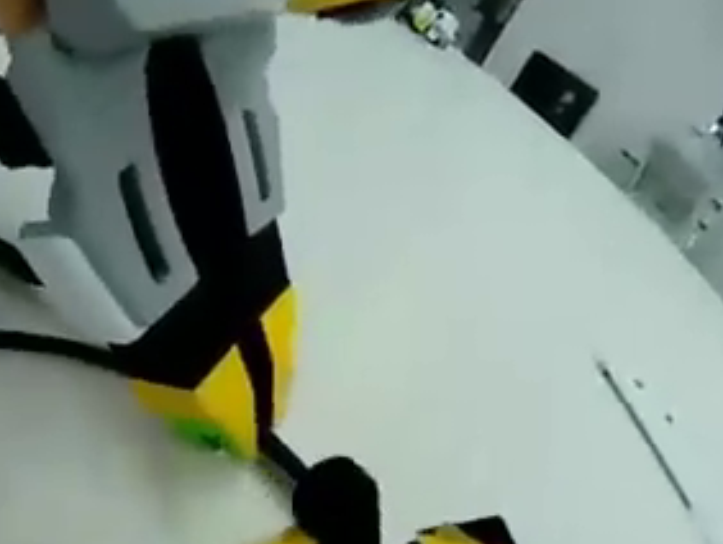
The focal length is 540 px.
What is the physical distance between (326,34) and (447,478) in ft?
2.375

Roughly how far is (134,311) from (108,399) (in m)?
0.065

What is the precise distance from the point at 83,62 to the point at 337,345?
173 millimetres

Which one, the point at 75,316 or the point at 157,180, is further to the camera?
the point at 75,316

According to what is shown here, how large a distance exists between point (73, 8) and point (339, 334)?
0.629 feet

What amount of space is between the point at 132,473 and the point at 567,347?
291 millimetres

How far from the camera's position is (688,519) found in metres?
0.256

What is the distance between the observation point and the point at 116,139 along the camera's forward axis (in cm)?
9.9

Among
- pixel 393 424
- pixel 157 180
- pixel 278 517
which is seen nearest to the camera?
pixel 157 180

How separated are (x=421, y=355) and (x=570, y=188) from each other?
57.3cm

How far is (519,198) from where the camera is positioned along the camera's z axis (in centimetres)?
55.9

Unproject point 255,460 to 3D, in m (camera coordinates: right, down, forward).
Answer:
(-0.035, 0.063, 0.170)

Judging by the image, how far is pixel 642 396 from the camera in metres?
0.341

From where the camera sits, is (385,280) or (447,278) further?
(447,278)

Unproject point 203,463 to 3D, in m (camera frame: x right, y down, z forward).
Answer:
(-0.050, 0.061, 0.160)

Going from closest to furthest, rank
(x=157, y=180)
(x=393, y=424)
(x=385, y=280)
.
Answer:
(x=157, y=180) < (x=393, y=424) < (x=385, y=280)

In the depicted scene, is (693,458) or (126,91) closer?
(126,91)

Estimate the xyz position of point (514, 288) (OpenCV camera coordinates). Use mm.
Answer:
(108, 12, 373)

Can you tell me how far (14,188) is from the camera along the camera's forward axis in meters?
0.206

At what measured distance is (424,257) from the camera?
34.2 centimetres

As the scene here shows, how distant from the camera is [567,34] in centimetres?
277.1

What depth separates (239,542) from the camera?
14.4 cm

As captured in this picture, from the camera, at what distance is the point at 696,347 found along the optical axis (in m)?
0.501
